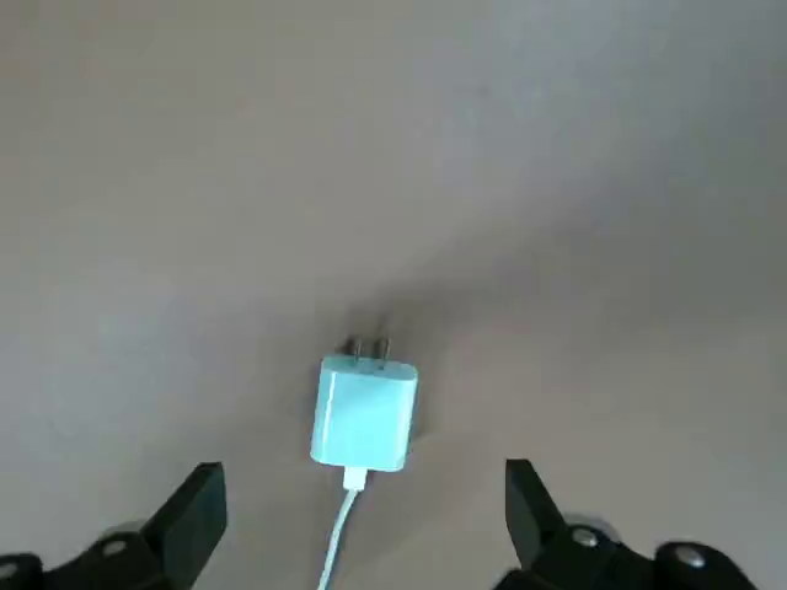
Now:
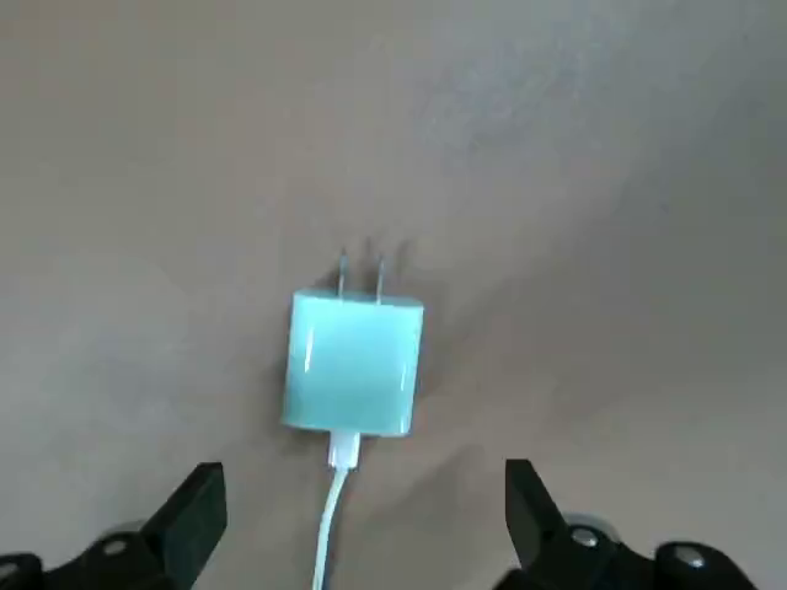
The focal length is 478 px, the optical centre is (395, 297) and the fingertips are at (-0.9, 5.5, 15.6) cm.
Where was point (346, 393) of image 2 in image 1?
[357, 440]
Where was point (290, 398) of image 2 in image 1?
[316, 441]
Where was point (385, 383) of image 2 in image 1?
[387, 434]
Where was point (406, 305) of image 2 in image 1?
[404, 378]
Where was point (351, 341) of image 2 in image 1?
[362, 403]
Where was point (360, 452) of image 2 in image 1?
[368, 479]
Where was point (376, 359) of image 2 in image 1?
[380, 417]
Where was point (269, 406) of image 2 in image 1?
[300, 423]
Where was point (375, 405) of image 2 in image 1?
[379, 449]
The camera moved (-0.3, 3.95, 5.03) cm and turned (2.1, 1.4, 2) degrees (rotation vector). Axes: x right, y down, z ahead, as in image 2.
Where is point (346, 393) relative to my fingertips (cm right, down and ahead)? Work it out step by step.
Match in image 1: (357, 440)
Lens distortion: small
Without the rotation = (357, 440) rotated by (-2.1, -1.4, -2) degrees = (350, 461)
Disparity in y = 461 - 393 = 68 px
Pixels from centre = 461 - 297 = 164 px
Depth = (focal length * move down - pixels from centre * move ahead) / disparity = (478 * 3.95 - 164 * 5.03) / 68 = (1888.1 - 824.92) / 68 = 1063.18 / 68 = 15.6 cm
Right of the camera = (x - centre x) * depth / focal length = (346 - 395) * 15.6 / 478 = -1.6 cm
Down from the camera = (y - centre y) * depth / focal length = (393 - 297) * 15.6 / 478 = 3.1 cm
From the fingertips = (right, down, depth) - fingertips = (-1.6, 3.1, 15.6) - (-0.9, 5.5, 15.6) = (-0.7, -2.4, 0.0) cm
Between the fingers? no
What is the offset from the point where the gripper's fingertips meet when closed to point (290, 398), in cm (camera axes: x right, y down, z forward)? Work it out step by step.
Match in image 1: (316, 441)
Lens distortion: small
Without the rotation = (316, 441) rotated by (-2.1, -1.4, -2) degrees = (308, 464)
Disparity in y = 464 - 398 = 66 px
Pixels from centre = 464 - 297 = 167 px
Depth = (focal length * move down - pixels from centre * move ahead) / disparity = (478 * 3.95 - 167 * 5.03) / 66 = (1888.1 - 840.01) / 66 = 1048.09 / 66 = 15.9 cm
Right of the camera = (x - centre x) * depth / focal length = (290 - 395) * 15.9 / 478 = -3.5 cm
Down from the camera = (y - centre y) * depth / focal length = (398 - 297) * 15.9 / 478 = 3.4 cm
From the fingertips = (right, down, depth) - fingertips = (-3.5, 3.4, 15.9) - (-0.9, 5.5, 15.6) = (-2.6, -2.1, 0.3) cm
Between the fingers? no
